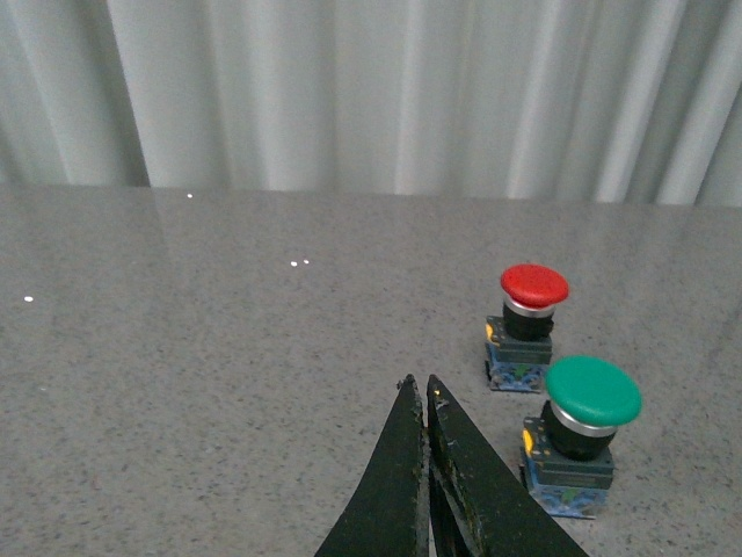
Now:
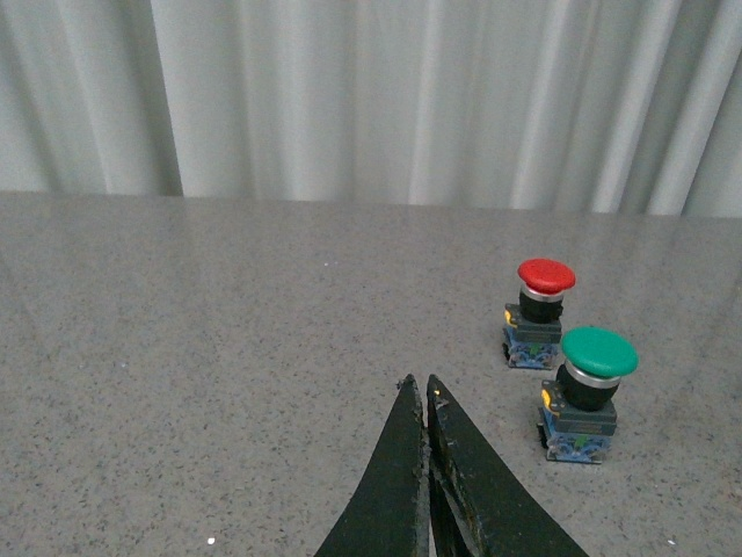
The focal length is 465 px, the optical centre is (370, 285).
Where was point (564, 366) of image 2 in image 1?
[549, 404]
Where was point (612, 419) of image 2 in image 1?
[608, 470]
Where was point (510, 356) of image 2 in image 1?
[492, 378]
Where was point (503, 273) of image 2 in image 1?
[492, 273]
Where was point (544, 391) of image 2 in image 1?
[526, 432]
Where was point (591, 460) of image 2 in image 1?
[583, 514]
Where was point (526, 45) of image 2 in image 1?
[523, 15]
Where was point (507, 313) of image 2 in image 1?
[488, 328]
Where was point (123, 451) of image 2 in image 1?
[18, 503]
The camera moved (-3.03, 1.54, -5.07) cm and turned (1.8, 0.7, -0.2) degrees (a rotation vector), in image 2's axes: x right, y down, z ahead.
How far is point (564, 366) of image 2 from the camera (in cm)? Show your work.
In image 1: (549, 404)
Lens distortion: small
Corrected for the turn = (549, 404) rotated by (-1.8, -0.7, 0.2) degrees = (544, 420)
Disparity in y = 420 - 366 = 54 px
Pixels from centre = 420 - 285 = 135 px
Depth = (focal length · move down - pixels from centre · move ahead) / disparity = (465 · 1.54 - 135 · (-5.07)) / 54 = (716.1 - (-684.45)) / 54 = 1400.55 / 54 = 25.9 cm
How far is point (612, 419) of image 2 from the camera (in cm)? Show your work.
In image 1: (608, 470)
Lens distortion: small
Corrected for the turn = (608, 470) rotated by (-1.8, -0.7, 0.2) degrees = (603, 487)
Disparity in y = 487 - 419 = 68 px
Pixels from centre = 487 - 285 = 202 px
Depth = (focal length · move down - pixels from centre · move ahead) / disparity = (465 · 1.54 - 202 · (-5.07)) / 68 = (716.1 - (-1024.14)) / 68 = 1740.24 / 68 = 25.6 cm
